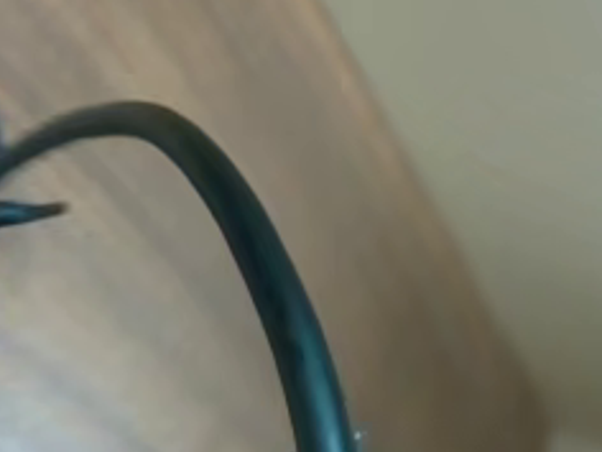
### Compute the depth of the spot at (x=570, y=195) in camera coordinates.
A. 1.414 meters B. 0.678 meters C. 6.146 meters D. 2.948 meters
B. 0.678 meters

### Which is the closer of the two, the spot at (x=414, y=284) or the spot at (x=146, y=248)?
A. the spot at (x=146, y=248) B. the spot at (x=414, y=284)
A. the spot at (x=146, y=248)

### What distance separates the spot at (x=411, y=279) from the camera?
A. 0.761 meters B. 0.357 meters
A. 0.761 meters

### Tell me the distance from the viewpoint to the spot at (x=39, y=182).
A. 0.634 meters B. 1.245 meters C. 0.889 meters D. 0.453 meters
D. 0.453 meters

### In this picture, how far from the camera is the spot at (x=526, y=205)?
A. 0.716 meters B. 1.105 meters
A. 0.716 meters

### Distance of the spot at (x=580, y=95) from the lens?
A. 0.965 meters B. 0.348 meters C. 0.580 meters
C. 0.580 meters

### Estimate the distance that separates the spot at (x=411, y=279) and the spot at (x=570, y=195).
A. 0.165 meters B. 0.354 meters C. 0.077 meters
A. 0.165 meters

